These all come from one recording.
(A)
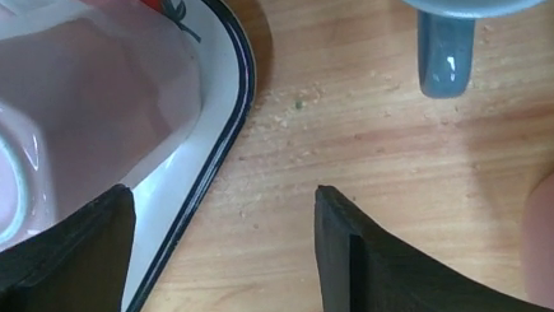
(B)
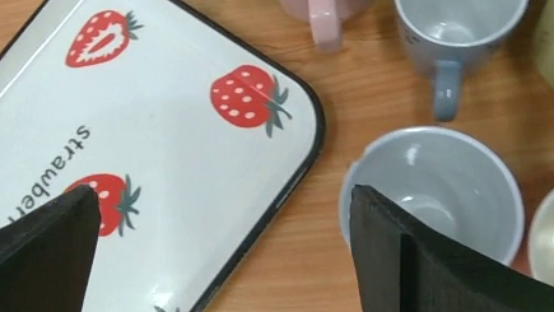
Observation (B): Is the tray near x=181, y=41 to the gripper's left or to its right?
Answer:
Left.
